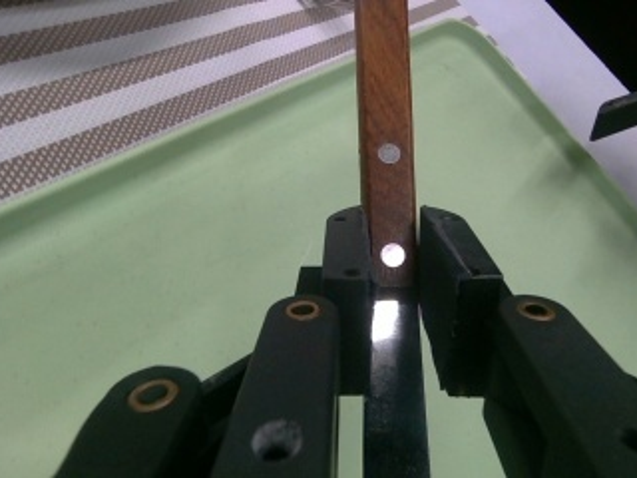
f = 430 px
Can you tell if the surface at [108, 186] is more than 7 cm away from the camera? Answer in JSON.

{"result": true}

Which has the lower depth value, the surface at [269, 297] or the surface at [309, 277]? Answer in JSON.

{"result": "surface at [309, 277]"}

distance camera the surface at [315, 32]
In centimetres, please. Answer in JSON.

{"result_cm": 25}

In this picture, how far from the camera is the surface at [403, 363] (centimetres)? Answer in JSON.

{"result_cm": 9}

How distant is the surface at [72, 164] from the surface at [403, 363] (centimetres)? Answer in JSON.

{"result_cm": 13}

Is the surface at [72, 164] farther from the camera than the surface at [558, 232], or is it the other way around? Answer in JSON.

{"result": "surface at [558, 232]"}

